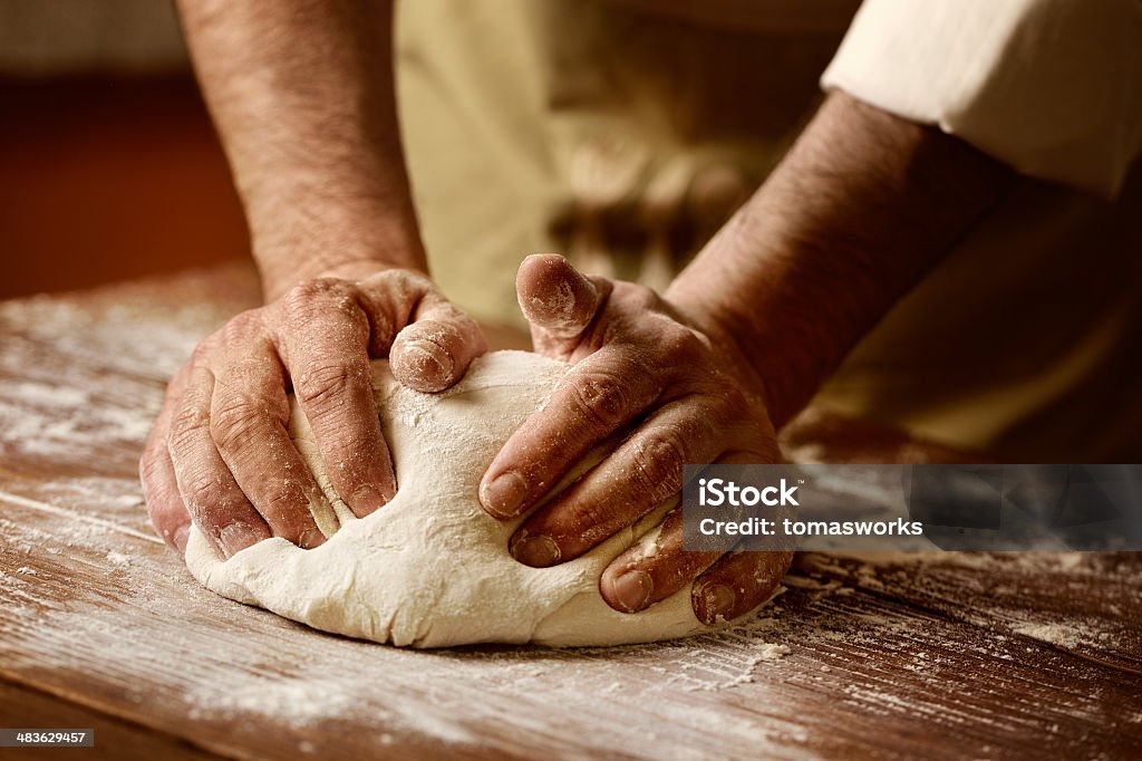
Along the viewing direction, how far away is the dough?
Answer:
33.0 inches or so.
